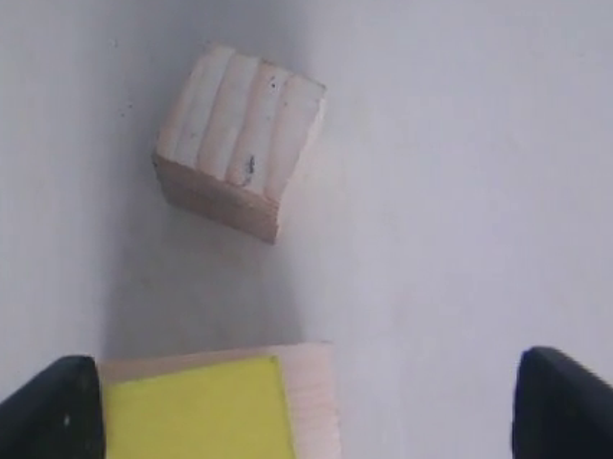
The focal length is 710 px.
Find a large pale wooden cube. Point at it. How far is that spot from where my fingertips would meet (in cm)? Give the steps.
Where the fingertips would meet: pixel (309, 404), depth ~ 12.0 cm
Large pale wooden cube: pixel (242, 125), depth ~ 25.5 cm
Ahead = object depth - fingertip depth = 25.5 - 12.0 = 13.5 cm
Right of the fingertips ~ -2.2 cm
Down from the fingertips ~ -6.2 cm
Straight-line distance = sqrt(ahead**2 + right**2 + down**2) = sqrt(13.5**2 + (-2.2)**2 + (-6.2)**2) = 15.0 cm
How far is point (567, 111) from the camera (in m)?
0.316
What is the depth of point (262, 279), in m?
0.286
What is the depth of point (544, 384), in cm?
10.6
